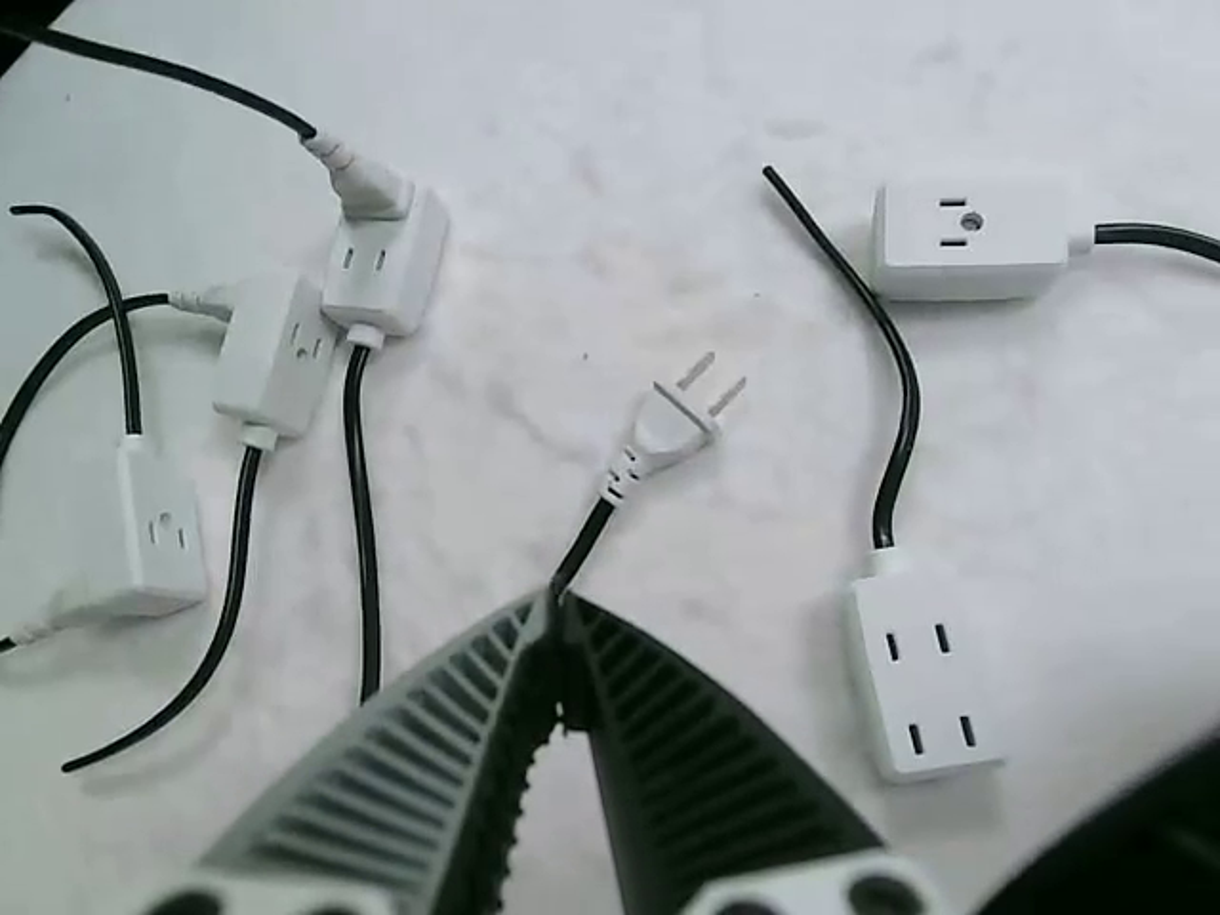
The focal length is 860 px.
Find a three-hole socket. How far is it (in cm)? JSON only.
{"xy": [973, 220], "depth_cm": 23.1}
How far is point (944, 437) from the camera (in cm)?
23.6
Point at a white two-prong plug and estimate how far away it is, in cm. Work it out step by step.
Location: (675, 427)
Endpoints: (637, 414), (701, 449)
Size in pixels = sqrt((701 - 637)^2 + (449 - 414)^2) = 73 px
Actual size ≈ 2.1 cm
Depth = focal length * actual size / size in pixels = 860 * 2.1 / 73 = 24.7 cm
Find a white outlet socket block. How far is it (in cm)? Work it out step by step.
Location: (384, 265)
Endpoints: (332, 244), (437, 270)
Size in pixels = sqrt((437 - 332)^2 + (270 - 244)^2) = 108 px
Actual size ≈ 3.4 cm
Depth = focal length * actual size / size in pixels = 860 * 3.4 / 108 = 27.1 cm
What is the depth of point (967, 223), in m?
0.232
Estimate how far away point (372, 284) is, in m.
0.269
